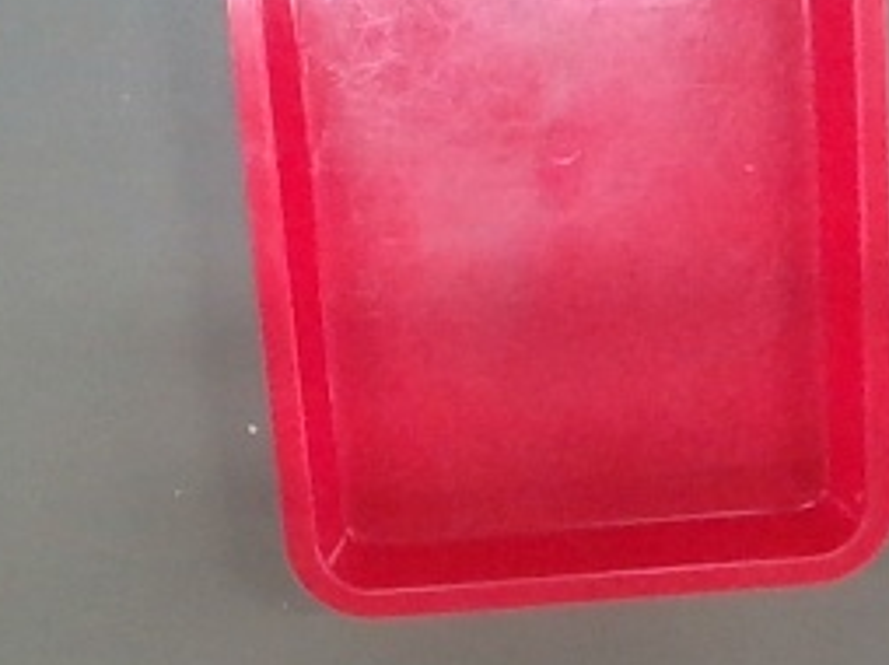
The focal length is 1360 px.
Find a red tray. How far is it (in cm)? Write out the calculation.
Location: (565, 43)
Edge pixels: (253, 227), (888, 175)
Size in pixels = sqrt((888 - 253)^2 + (227 - 175)^2) = 637 px
Real size ≈ 26.4 cm
Distance = focal length * real size / size in pixels = 1360 * 26.4 / 637 = 56.4 cm
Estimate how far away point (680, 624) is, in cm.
61.9
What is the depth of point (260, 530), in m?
0.612
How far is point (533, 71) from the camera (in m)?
0.575
